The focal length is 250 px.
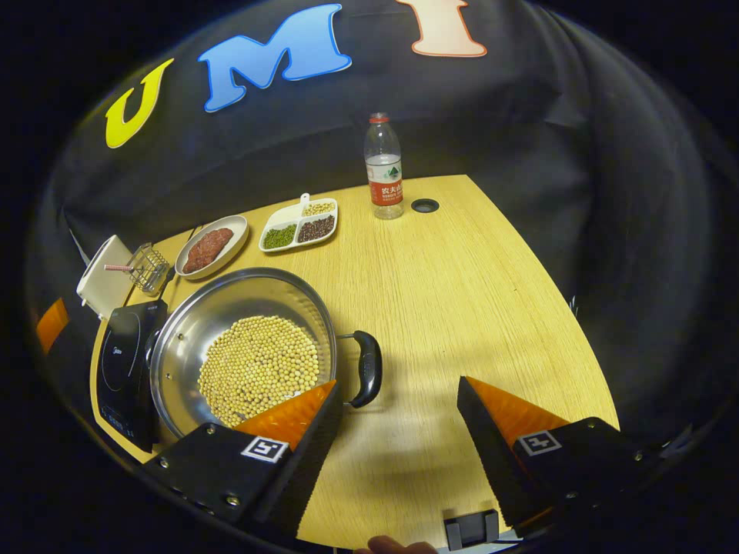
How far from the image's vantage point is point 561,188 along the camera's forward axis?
0.44 metres

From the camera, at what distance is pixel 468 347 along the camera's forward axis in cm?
24.1

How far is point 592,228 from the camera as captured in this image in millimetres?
450

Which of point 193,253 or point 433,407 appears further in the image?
point 193,253

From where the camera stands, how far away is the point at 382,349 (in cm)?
26.2

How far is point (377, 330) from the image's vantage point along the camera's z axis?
0.924 feet

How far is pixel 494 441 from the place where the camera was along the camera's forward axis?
0.232 ft

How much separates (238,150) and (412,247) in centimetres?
47.4

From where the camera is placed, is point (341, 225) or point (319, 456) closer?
point (319, 456)

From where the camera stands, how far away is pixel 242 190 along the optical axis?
0.54m

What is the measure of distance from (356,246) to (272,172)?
328 millimetres

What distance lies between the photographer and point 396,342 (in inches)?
10.39

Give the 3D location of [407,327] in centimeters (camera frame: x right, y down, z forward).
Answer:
(4.3, 6.6, 27.6)

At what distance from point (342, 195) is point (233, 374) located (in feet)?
1.54

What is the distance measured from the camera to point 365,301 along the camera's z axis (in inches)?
12.50

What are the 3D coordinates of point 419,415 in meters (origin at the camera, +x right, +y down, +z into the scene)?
(0.044, 0.151, 0.198)

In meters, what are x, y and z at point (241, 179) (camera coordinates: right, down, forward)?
(-0.326, -0.275, 0.515)

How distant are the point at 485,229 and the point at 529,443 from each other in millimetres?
390

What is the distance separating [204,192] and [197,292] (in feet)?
1.39

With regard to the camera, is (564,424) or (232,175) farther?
(232,175)

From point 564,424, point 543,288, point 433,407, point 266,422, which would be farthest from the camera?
point 543,288

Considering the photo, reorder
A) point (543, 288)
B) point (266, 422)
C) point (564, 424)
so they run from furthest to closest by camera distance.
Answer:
point (543, 288) → point (266, 422) → point (564, 424)

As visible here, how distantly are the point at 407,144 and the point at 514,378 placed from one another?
0.53 m
